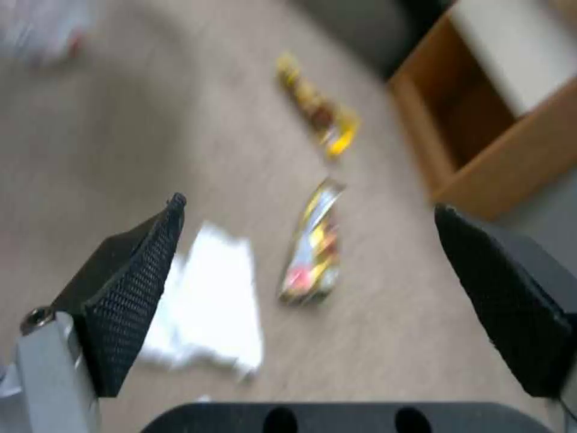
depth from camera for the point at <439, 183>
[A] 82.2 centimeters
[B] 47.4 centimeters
A

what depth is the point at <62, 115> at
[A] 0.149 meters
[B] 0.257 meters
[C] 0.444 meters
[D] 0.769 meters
B

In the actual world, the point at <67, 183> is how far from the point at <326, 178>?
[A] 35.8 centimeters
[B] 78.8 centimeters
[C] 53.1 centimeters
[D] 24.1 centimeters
A

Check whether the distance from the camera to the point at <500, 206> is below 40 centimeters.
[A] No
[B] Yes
A

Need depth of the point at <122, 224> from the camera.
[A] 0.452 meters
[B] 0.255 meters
B

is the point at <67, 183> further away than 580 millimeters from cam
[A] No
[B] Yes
A

